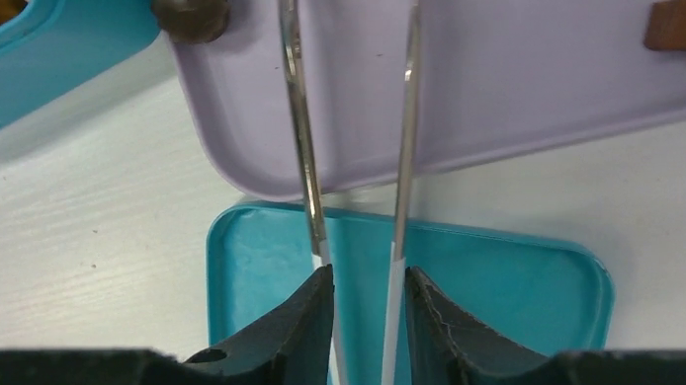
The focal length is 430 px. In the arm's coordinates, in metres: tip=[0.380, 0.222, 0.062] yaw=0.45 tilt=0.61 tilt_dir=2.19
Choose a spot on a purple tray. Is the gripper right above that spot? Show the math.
Purple tray: pixel (545, 77)
Going straight down, the gripper lands at: (381, 233)
Offset right in the picture ≈ 0.064 m
Offset up in the picture ≈ 0.068 m
Picture right, in the arm's axes = (cos(yaw), sin(yaw)) = (cos(0.45), sin(0.45)) = (0.900, 0.435)
Picture up, in the arm's axes = (-sin(yaw), cos(yaw)) = (-0.435, 0.900)
Move = offset right × picture right + offset up × picture up = 0.064 × (0.900, 0.435) + 0.068 × (-0.435, 0.900) = (0.028, 0.089) m
New position = tip + move = (0.380, 0.222) + (0.028, 0.089) = (0.408, 0.311) m
Length of the move = √(0.028² + 0.089²) = 0.093 m
Lined up (within 0.02 m)? 0.093 ≥ 0.02, so no
